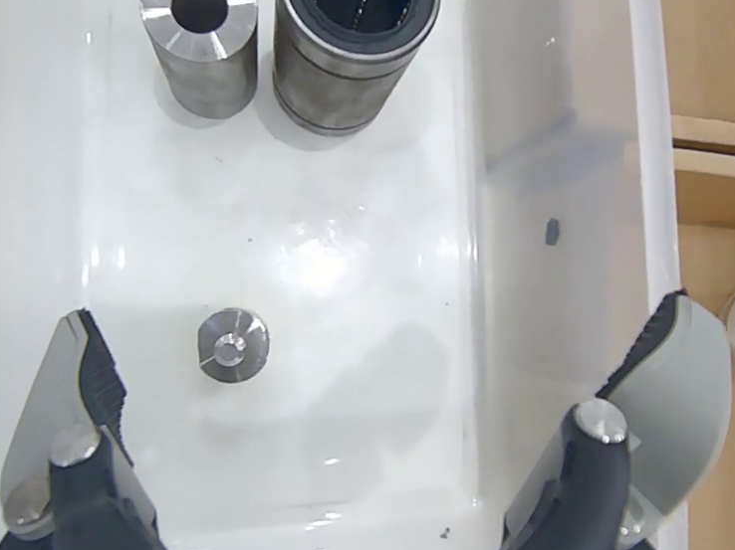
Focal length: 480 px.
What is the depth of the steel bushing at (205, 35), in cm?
15.1
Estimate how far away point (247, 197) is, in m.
0.21
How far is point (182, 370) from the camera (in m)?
0.20
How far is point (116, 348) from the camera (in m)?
0.19
